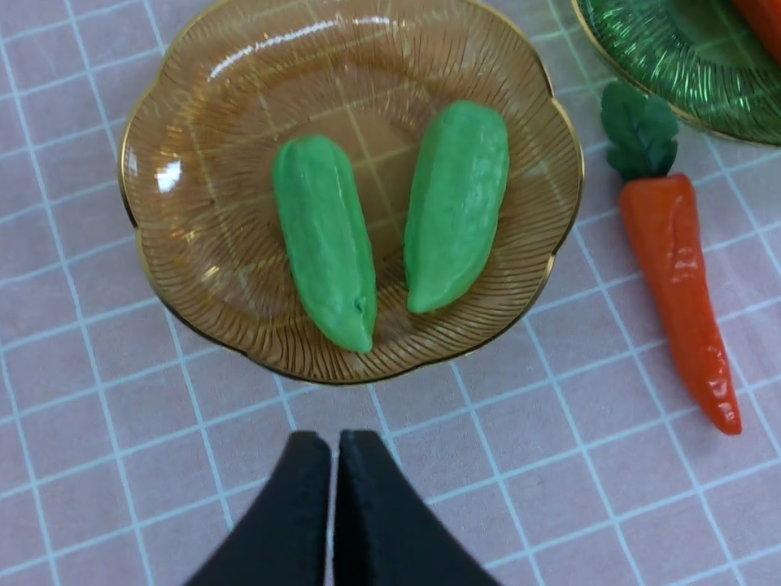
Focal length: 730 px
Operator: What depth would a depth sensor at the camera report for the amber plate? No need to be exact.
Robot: 40 cm
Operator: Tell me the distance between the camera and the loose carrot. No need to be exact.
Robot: 38 cm
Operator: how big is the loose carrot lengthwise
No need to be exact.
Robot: 18 cm
